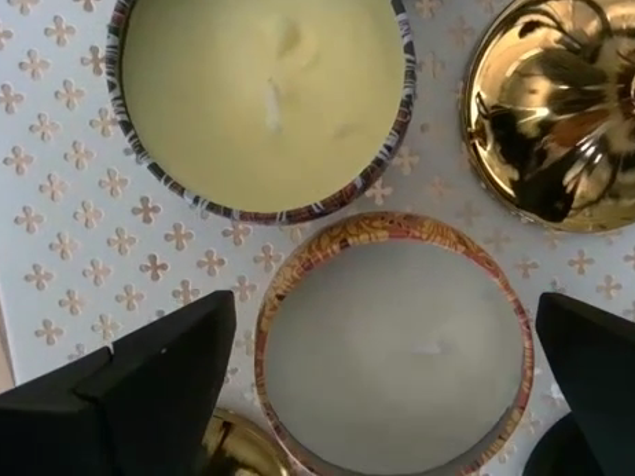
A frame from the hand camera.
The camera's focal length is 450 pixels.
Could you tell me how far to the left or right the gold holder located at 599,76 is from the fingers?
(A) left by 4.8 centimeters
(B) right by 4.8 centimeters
(B) right by 4.8 centimeters
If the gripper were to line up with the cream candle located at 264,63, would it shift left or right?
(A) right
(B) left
(B) left
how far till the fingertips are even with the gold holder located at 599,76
1.3 centimeters
